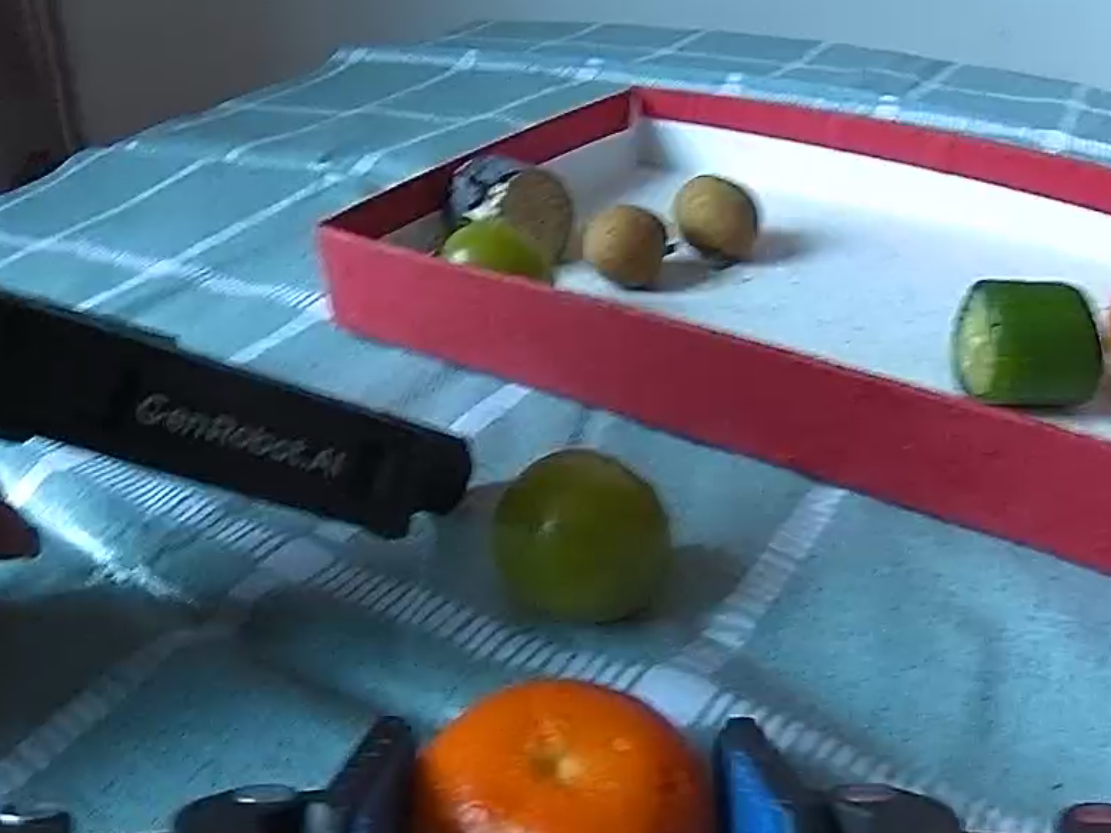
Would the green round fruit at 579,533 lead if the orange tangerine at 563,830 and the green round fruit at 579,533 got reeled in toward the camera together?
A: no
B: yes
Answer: A
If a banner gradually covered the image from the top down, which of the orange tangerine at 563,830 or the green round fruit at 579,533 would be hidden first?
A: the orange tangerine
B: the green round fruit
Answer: B
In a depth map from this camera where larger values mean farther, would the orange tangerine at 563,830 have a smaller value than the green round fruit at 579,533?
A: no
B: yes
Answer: B
